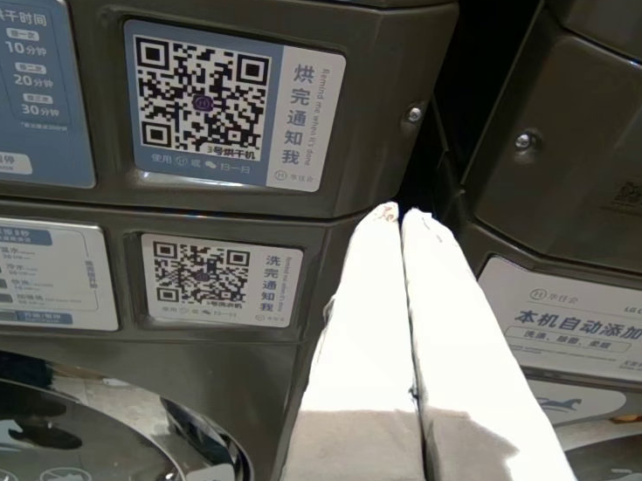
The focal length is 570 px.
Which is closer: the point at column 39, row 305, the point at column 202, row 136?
The point at column 202, row 136.
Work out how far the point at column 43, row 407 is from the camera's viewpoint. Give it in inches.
Approximately 20.8 inches.
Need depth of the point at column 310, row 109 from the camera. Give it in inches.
About 11.3 inches from the camera.
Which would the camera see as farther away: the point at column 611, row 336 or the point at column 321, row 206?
The point at column 611, row 336 sits farther back.
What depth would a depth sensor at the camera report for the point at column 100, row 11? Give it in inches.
The point at column 100, row 11 sits about 9.8 inches away.
